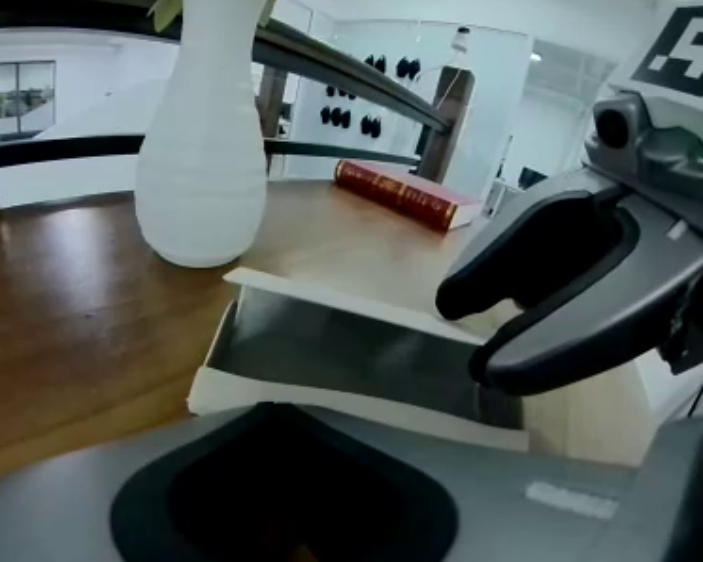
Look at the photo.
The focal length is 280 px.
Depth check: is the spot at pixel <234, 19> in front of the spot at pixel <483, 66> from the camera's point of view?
yes
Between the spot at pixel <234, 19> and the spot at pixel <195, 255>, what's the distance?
16.0 centimeters
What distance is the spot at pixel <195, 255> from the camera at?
17.6 centimeters
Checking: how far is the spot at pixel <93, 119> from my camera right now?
109.3 centimeters
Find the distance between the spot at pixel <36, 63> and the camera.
183.3 centimeters
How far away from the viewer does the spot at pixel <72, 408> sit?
7.8 centimeters
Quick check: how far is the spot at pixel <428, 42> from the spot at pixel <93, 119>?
349.0 centimeters
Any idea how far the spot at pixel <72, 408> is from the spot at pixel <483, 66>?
380.9 centimeters
